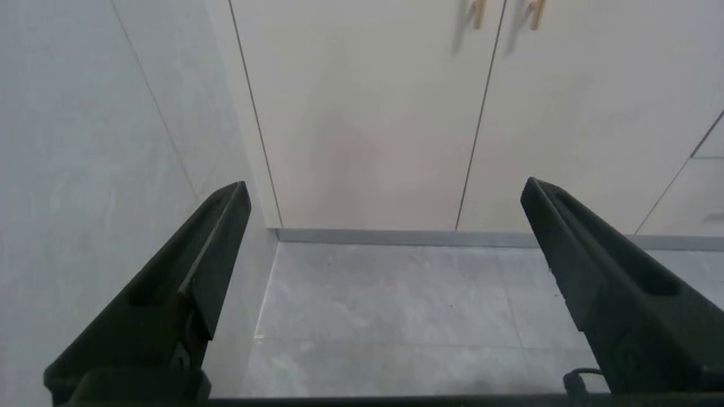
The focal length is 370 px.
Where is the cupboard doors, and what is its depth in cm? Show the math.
Position in the image: (373, 101)
Edges: (257, 115), (477, 115)
Size in pixels = 477 - 257 = 220 px
Physical size ~ 38.2 cm
Distance from the camera = focal length * physical size / size in pixels = 370 * 38.2 / 220 = 64.2 cm
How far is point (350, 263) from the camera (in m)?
0.926
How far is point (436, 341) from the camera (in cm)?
78.3
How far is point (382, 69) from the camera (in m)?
0.589
